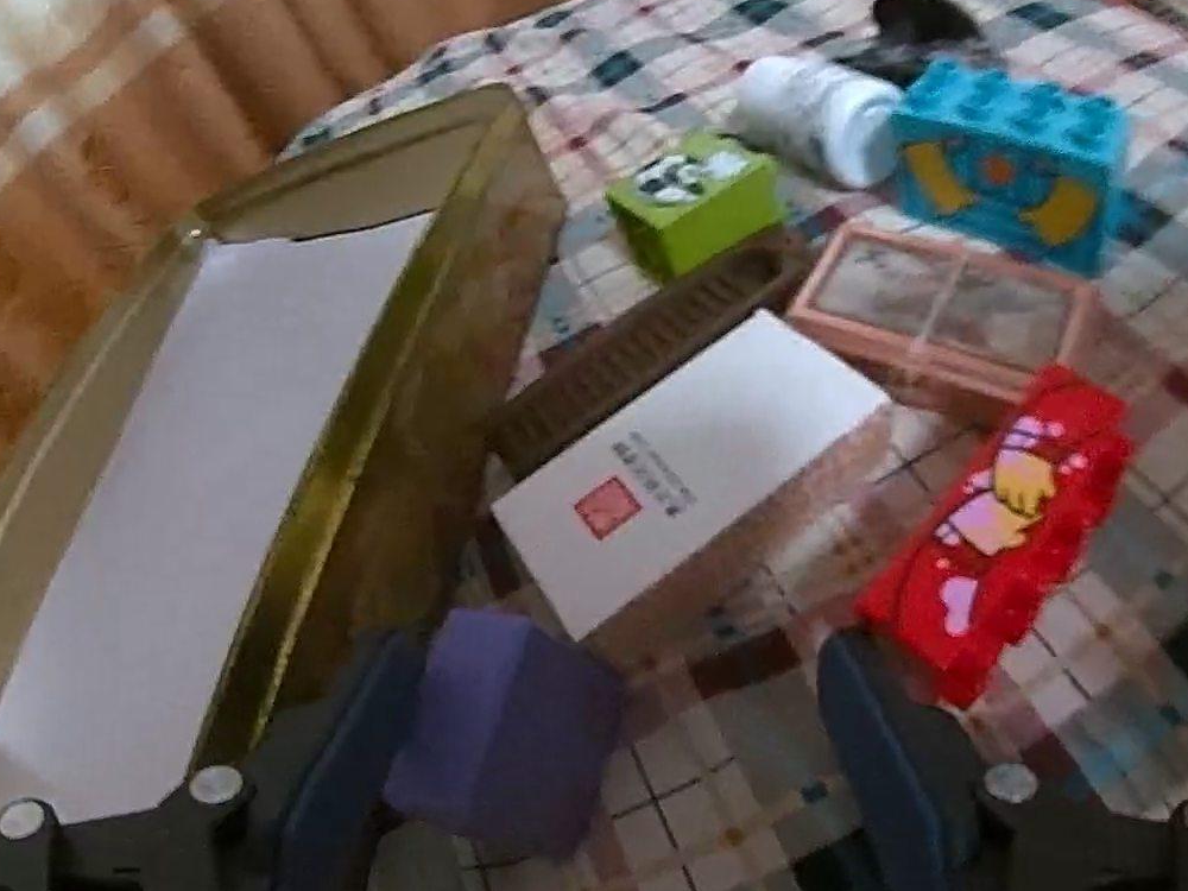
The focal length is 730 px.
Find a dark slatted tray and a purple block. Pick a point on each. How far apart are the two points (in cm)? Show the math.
Dark slatted tray: at (637, 342), depth ≈ 18.7 cm
Purple block: at (505, 744), depth ≈ 11.1 cm
Gap across the image ≈ 8.0 cm
Depth gap = 18.7 − 11.1 = 7.6 cm
Total distance = √(gap across the image² + depth gap²) = √(8.0² + 7.6²) = 11.0 cm
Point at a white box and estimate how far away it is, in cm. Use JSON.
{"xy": [694, 459], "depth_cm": 14.3}
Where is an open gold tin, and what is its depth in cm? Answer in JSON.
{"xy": [159, 399], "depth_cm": 27.0}
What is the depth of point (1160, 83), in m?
0.182
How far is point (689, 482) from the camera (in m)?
0.141
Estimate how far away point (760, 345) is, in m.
0.154
